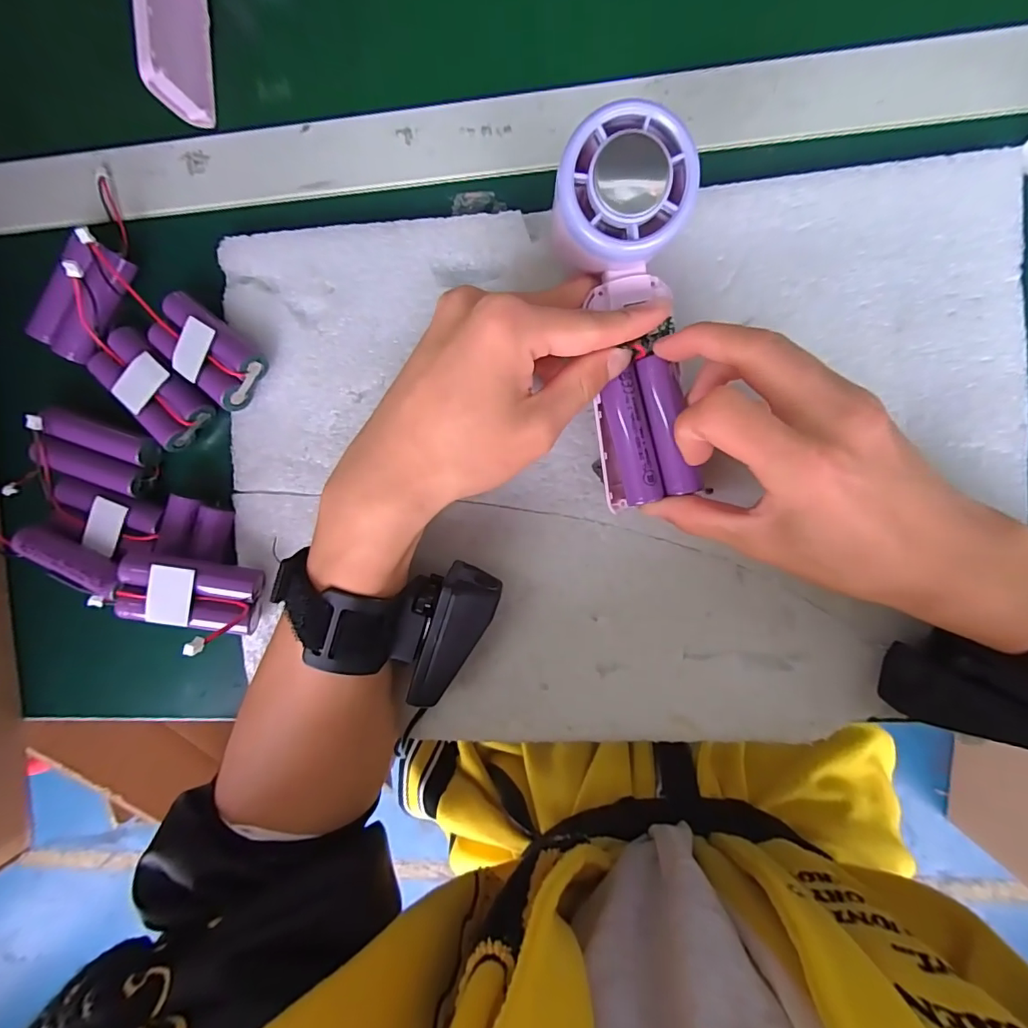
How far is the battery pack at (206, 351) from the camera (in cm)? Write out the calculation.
Endpoints: (153, 322), (251, 399)
True size ≈ 6.8 cm
Size in the image = sqrt((251 - 153)^2 + (399 - 322)^2) = 125 px
Focal length ≈ 490 px
Distance from the camera = focal length * true size / size in the image = 490 * 6.8 / 125 = 26.7 cm
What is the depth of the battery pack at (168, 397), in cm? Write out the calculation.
Endpoints: (107, 338), (201, 427)
True size ≈ 7.4 cm
Size in the image = sqrt((201 - 107)^2 + (427 - 338)^2) = 129 px
Distance from the camera = focal length * true size / size in the image = 490 * 7.4 / 129 = 28.1 cm
